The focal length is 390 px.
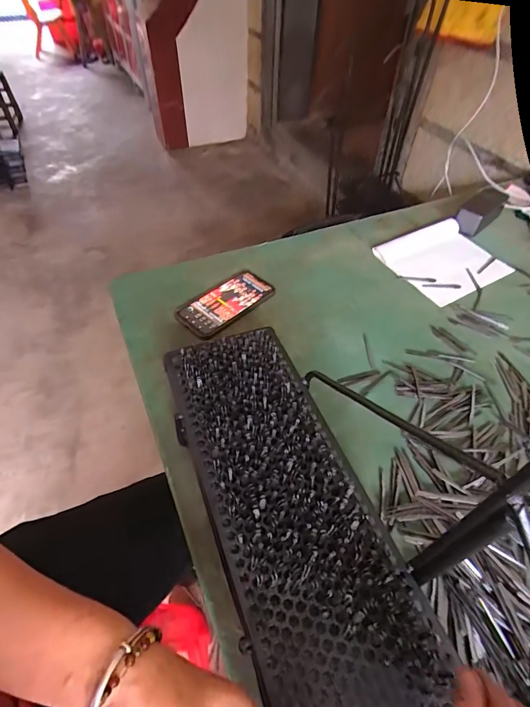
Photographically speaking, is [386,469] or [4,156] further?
[4,156]

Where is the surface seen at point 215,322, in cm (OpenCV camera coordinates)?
(-7.6, -4.8, 59.6)

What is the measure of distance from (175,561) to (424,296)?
563 millimetres

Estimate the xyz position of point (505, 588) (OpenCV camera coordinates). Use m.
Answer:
(0.231, 0.225, 0.370)

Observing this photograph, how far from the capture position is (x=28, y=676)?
23.7cm

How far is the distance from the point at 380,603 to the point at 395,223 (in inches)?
27.49

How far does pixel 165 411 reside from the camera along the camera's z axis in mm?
497

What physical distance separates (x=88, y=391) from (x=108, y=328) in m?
0.253

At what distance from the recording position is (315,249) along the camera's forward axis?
744 millimetres

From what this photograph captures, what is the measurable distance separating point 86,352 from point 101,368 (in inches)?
3.42

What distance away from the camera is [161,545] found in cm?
48.2

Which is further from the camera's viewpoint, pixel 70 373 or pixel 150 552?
pixel 70 373

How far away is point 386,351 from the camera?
58.4 centimetres

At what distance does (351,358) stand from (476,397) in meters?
0.176

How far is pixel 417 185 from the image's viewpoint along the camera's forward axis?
140.3 cm

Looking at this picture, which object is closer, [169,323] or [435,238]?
[169,323]

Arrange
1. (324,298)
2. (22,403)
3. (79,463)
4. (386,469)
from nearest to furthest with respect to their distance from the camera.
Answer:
(386,469), (324,298), (79,463), (22,403)

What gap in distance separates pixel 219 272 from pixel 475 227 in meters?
0.533

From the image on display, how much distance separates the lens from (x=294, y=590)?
314mm

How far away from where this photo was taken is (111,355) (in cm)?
135.0

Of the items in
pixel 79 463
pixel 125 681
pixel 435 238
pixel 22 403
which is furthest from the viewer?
pixel 22 403

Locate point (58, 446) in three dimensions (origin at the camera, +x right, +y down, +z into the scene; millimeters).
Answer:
(-604, 271, 1131)

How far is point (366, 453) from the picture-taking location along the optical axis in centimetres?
48.5
